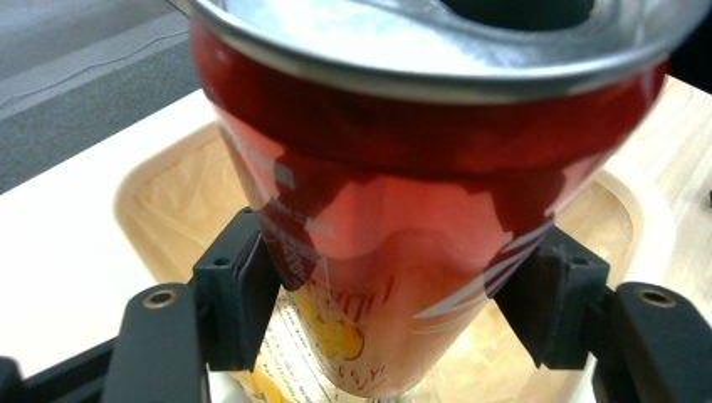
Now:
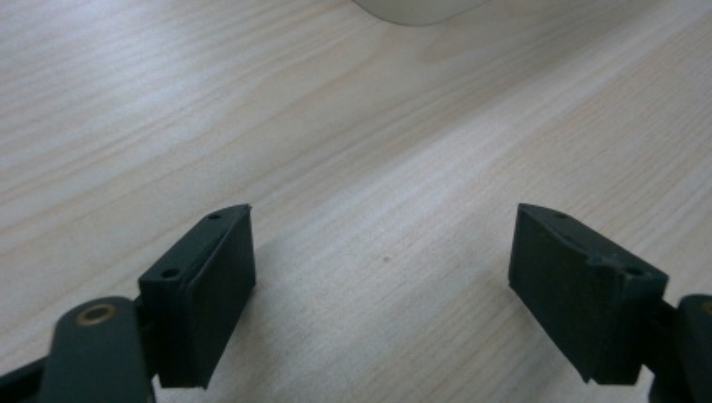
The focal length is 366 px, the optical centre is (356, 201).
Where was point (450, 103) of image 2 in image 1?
out of view
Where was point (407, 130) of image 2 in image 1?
out of view
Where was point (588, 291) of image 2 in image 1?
on the gripper
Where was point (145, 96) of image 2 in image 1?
out of view
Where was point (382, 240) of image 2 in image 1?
out of view
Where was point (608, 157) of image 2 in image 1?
out of view
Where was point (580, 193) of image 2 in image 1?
out of view
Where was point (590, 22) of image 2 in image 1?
out of view
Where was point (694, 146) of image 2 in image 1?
out of view
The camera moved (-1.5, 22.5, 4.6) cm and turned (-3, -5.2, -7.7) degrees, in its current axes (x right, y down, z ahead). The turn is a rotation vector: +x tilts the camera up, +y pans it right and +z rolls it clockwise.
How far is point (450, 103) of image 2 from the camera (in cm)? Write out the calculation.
In image 1: out of view, so can't triangulate
Estimated depth ≈ 14.2 cm
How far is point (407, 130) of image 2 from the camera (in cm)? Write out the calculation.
In image 1: out of view, so can't triangulate
Estimated depth ≈ 13.5 cm
